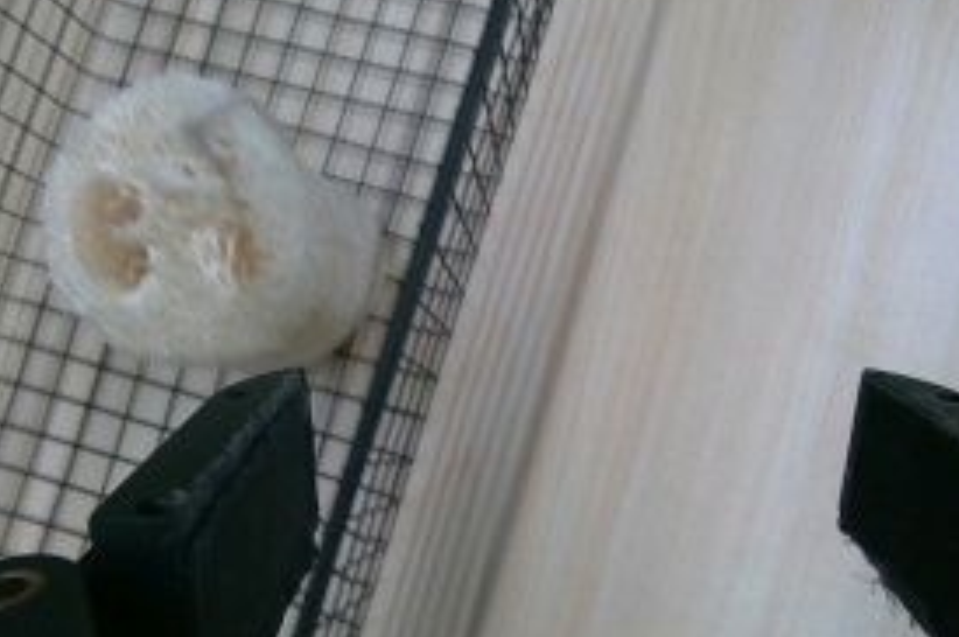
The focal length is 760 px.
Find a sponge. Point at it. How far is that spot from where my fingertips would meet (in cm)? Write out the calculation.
Where the fingertips would meet: pixel (579, 418), depth ≈ 11.4 cm
Sponge: pixel (201, 218), depth ≈ 15.9 cm
Ahead = object depth - fingertip depth = 15.9 - 11.4 = 4.5 cm
Right of the fingertips ≈ -7.6 cm
Down from the fingertips ≈ -3.9 cm
Distance = √(ahead² + right² + down²) = √(4.5² + (-7.6)² + (-3.9)²) = 9.7 cm
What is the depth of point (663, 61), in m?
0.242
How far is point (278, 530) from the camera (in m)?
0.085
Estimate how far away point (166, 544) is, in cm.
6.4
